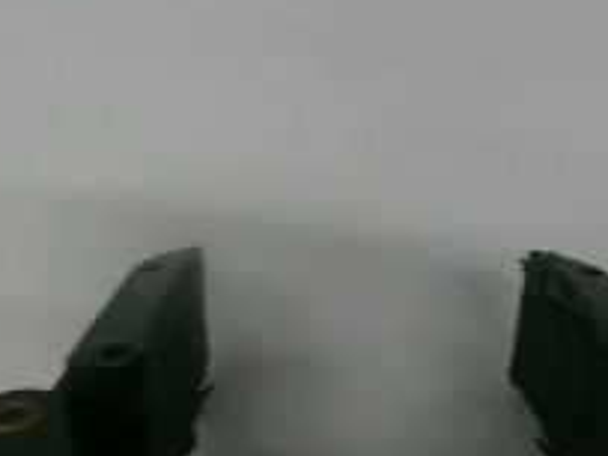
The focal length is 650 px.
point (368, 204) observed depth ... 132mm
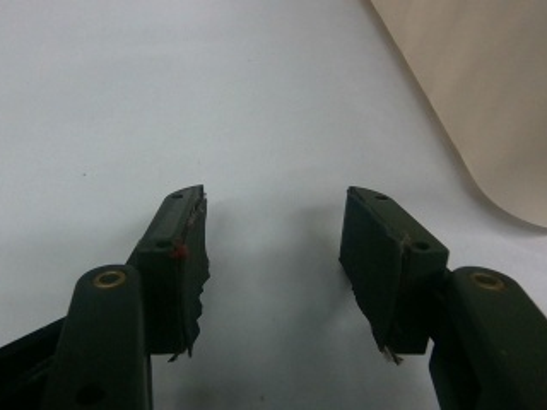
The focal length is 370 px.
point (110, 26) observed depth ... 175mm
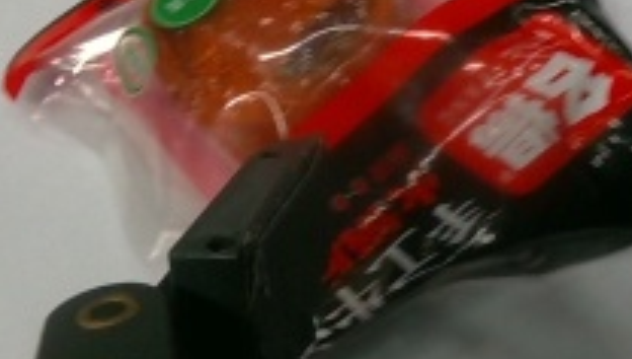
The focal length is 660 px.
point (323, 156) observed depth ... 99mm
